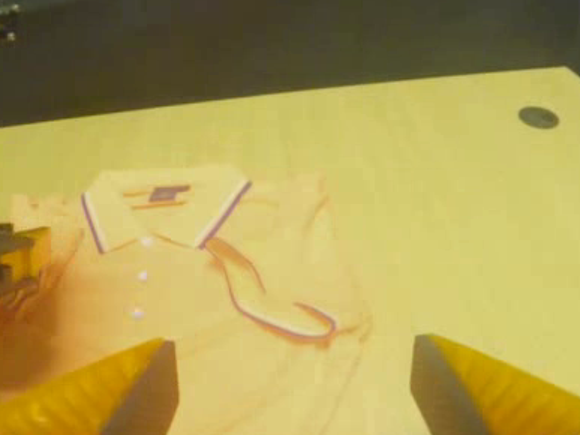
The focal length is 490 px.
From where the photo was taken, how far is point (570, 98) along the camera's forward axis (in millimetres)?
471

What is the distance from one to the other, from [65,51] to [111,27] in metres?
0.087

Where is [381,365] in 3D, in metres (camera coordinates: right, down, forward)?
(0.054, 0.102, 0.273)

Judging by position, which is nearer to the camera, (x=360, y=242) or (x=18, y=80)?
(x=360, y=242)

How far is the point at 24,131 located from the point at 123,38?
0.744 ft

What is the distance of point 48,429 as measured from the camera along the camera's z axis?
0.307ft

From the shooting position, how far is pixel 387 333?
0.289 meters

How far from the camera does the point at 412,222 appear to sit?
14.07 inches

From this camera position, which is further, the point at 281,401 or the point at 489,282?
the point at 489,282

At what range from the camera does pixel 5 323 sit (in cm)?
29.6

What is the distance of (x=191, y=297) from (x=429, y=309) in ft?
0.511

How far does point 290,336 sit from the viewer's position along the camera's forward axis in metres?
0.285

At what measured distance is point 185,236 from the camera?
373 millimetres

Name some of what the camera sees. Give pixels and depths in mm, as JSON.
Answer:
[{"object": "shirt", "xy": [246, 432], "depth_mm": 240}]

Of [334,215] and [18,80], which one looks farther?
[18,80]

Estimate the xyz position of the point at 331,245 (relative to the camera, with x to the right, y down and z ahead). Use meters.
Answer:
(0.030, 0.023, 0.346)

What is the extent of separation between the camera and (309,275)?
1.054 feet

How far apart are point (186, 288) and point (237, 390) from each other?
0.302 ft
